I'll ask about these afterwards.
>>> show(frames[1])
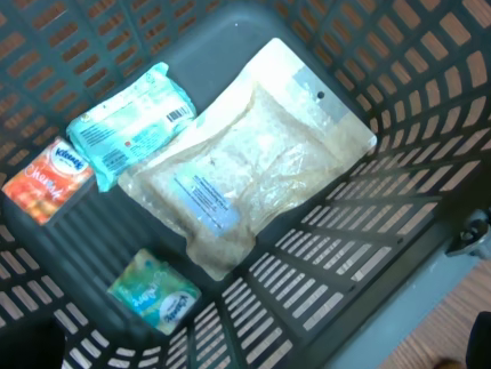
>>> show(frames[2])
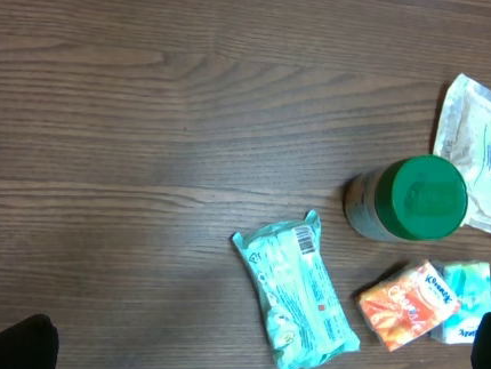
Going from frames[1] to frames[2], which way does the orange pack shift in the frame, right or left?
right
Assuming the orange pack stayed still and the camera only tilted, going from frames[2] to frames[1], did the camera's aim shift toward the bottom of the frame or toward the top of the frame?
toward the bottom of the frame
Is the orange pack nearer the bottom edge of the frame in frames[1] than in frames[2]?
no
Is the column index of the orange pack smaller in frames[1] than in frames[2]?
yes
